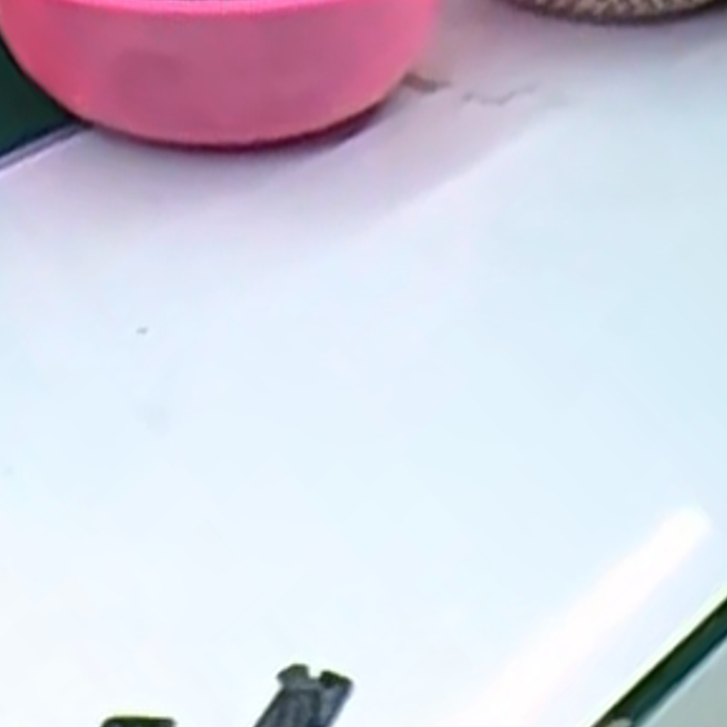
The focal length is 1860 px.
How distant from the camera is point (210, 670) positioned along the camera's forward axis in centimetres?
46.8

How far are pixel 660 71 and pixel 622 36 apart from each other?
1.00 inches

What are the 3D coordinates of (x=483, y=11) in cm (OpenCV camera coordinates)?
(5.1, -14.7, 78.4)

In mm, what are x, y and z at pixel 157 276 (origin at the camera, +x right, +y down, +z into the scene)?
(-67, -28, 621)

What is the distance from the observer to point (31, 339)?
1.958ft

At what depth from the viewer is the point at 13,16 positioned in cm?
65.8

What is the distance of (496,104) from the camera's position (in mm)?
726

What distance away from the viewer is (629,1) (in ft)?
2.499

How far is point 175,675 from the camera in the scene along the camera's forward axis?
1.526 feet

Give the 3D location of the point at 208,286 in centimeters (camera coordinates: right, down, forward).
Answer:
(-5.1, -2.5, 62.0)

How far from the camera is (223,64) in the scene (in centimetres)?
63.5

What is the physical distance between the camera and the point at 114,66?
65.6cm

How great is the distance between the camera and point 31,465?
21.62 inches
